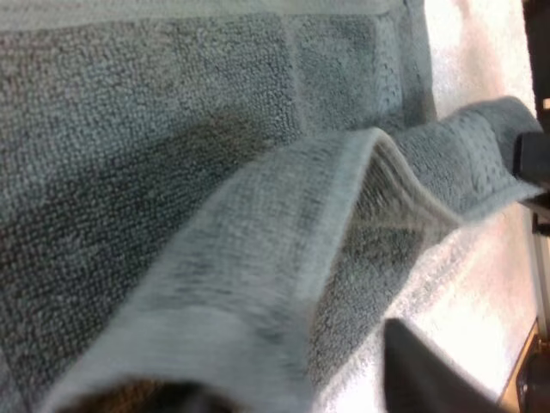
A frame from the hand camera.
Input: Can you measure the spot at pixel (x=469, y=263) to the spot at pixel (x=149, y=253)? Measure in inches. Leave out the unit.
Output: 10.7
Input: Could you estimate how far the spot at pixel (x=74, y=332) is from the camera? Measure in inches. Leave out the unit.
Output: 5.5
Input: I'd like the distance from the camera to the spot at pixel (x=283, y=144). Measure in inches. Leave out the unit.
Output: 8.3
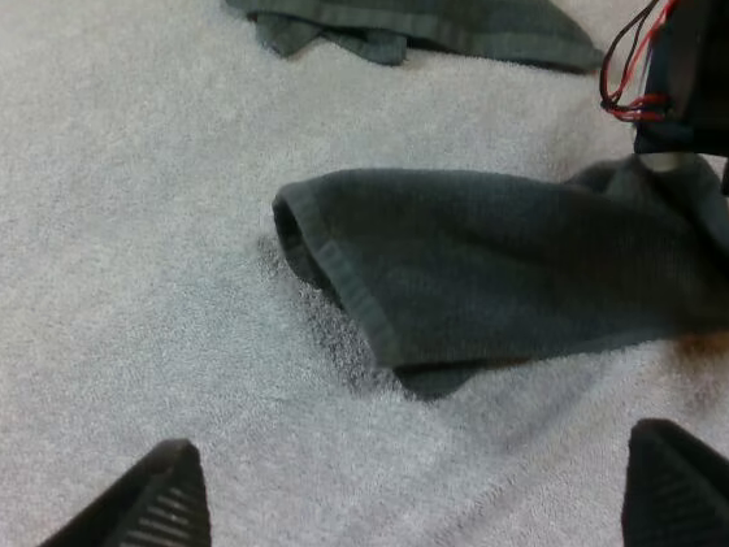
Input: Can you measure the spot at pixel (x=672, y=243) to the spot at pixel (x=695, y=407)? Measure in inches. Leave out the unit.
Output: 3.6
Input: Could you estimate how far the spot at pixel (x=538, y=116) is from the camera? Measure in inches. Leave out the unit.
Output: 22.1
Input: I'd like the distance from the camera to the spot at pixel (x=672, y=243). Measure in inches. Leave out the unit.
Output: 17.7
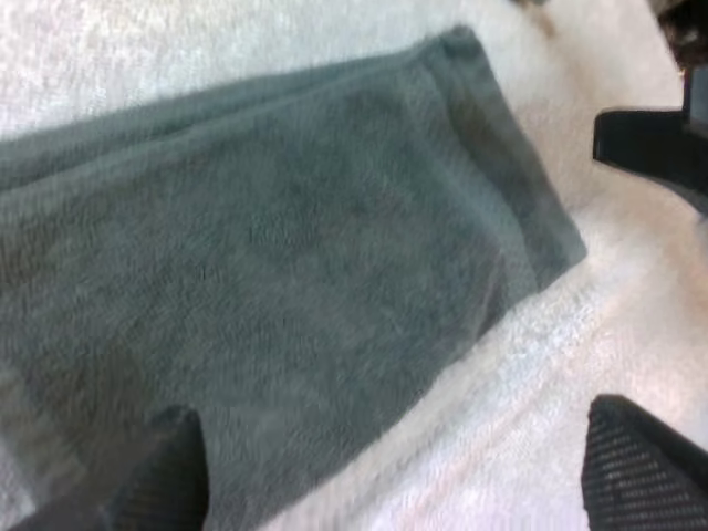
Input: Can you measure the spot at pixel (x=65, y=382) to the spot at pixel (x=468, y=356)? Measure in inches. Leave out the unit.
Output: 7.0
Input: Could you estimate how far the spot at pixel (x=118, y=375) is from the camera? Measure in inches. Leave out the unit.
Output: 8.5
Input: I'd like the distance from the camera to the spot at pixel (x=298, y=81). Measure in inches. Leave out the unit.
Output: 11.2
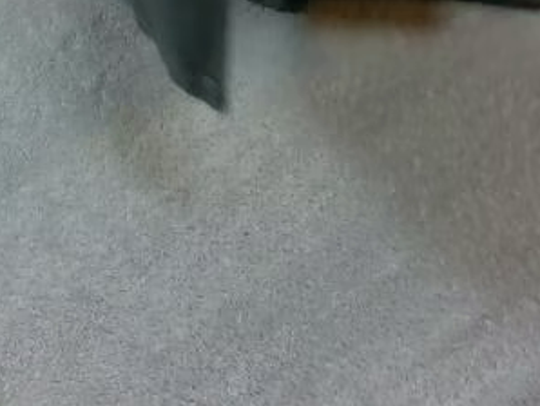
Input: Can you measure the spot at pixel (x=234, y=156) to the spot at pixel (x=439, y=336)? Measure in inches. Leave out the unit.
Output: 5.5
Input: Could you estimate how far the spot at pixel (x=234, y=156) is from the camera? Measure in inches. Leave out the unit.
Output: 21.9
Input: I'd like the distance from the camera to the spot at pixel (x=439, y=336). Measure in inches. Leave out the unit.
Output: 19.4
